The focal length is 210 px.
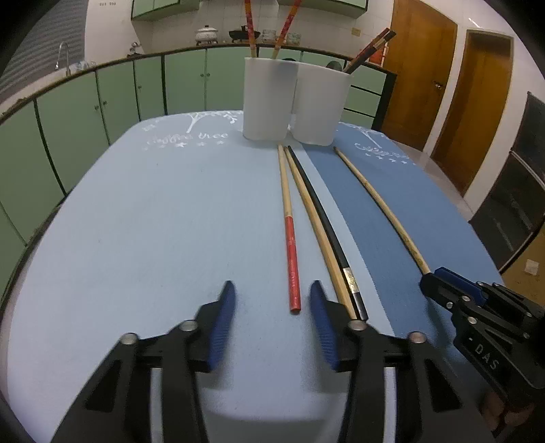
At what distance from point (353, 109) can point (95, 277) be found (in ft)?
6.590

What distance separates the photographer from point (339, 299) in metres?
0.128

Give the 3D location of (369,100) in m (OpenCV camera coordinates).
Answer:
(0.856, -1.162, 1.433)

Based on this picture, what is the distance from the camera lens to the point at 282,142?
0.946ft

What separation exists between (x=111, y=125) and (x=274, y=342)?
67.87 inches

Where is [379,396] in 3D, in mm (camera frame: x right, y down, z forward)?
(31, 48, 40)

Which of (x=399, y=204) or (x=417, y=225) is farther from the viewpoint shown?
(x=399, y=204)

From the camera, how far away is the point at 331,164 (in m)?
0.258

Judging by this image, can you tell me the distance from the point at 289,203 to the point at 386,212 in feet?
0.351

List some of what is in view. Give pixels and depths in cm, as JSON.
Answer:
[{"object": "desk", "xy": [136, 222], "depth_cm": 15.6}, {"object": "red-tipped chopstick", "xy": [292, 266], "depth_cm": 14.0}]

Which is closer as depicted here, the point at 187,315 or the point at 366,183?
the point at 187,315

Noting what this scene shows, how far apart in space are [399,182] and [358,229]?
0.481ft

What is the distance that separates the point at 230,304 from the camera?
0.349 feet

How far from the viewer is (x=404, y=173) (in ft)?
0.926

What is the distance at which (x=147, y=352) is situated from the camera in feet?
0.201

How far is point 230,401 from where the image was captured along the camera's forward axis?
0.081 metres

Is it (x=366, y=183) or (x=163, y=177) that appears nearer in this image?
(x=163, y=177)

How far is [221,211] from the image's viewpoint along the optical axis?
175 mm
